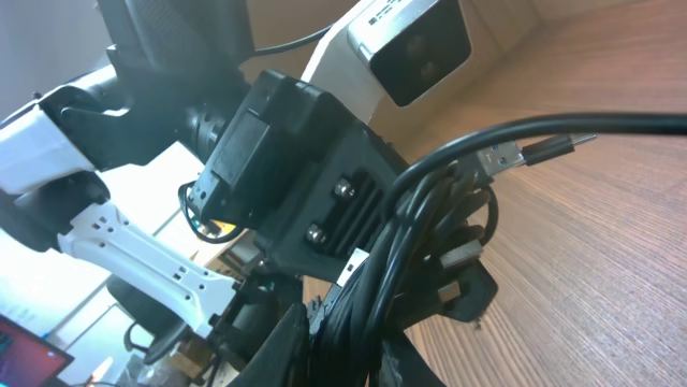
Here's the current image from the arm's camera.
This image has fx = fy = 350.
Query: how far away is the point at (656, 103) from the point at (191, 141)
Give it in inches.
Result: 19.9 inches
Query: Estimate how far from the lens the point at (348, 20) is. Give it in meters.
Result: 0.144 meters
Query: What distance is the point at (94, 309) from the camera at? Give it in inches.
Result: 112.5 inches
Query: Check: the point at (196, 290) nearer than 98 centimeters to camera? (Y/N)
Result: Y
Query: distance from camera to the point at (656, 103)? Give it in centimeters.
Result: 40.4 centimeters
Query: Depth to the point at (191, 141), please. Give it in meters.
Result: 0.193 meters
